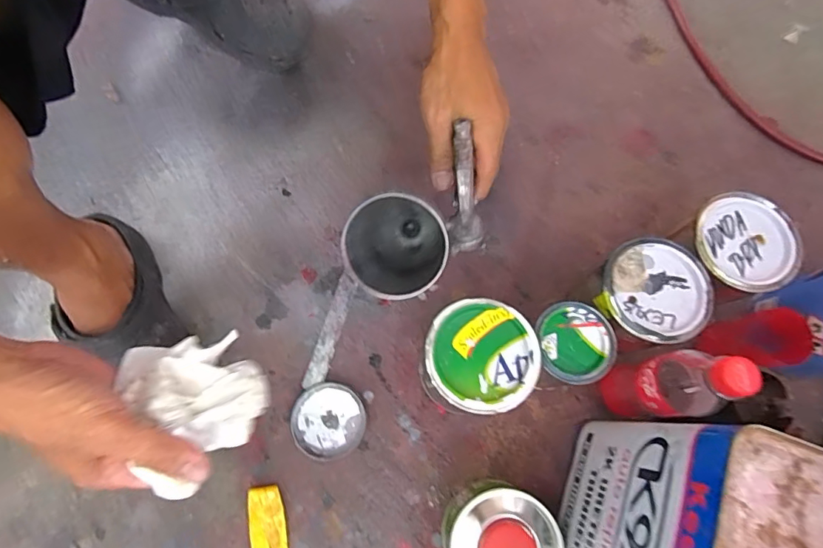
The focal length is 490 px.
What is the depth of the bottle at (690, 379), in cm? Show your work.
Endpoints: (598, 384), (763, 383)
Real size: about 14.9 cm
Size in the image = sqrt((763 - 598)^2 + (384 - 383)^2) = 165 px
Distance from the camera = focal length * real size / size in the image = 490 * 14.9 / 165 = 44.2 cm
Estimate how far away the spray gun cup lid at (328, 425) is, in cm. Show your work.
Endpoints: (328, 381), (328, 459)
Real size: about 8.2 cm
Size in the image = 459 - 381 = 78 px
Distance from the camera = focal length * real size / size in the image = 490 * 8.2 / 78 = 51.5 cm
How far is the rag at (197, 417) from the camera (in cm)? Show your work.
Endpoints: (192, 336), (192, 497)
Real size: about 12.0 cm
Size in the image = 497 - 336 = 161 px
Distance from the camera = focal length * real size / size in the image = 490 * 12.0 / 161 = 36.5 cm
